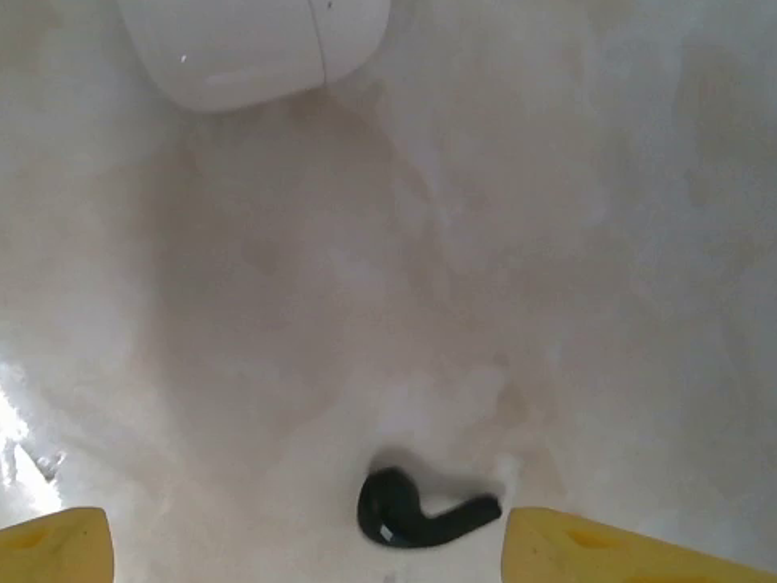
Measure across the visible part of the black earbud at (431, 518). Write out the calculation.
Physical span ≈ 2.6 cm
Opposite edges: (360, 498), (473, 530)
Apparent span = √((473 − 360)² + (530 − 498)²) = 117 px
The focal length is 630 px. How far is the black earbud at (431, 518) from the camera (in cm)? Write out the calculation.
Depth = focal length × physical span ÷ apparent span = 630 × 2.6 ÷ 117 = 14.0 cm
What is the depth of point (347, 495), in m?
0.141
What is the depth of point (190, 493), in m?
0.138
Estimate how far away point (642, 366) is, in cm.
14.0
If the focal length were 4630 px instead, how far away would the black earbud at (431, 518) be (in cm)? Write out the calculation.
Depth = focal length × physical span ÷ apparent span = 4630 × 2.6 ÷ 117 = 102.9 cm
